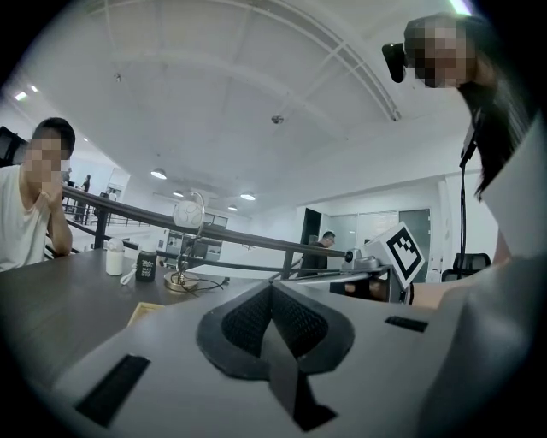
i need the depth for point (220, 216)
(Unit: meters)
5.72 m

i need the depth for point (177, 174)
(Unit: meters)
4.58 m

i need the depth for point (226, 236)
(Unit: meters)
0.80 m

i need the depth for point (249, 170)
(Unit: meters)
4.37 m

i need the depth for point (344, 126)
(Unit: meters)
2.32 m

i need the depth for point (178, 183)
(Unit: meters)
5.12 m

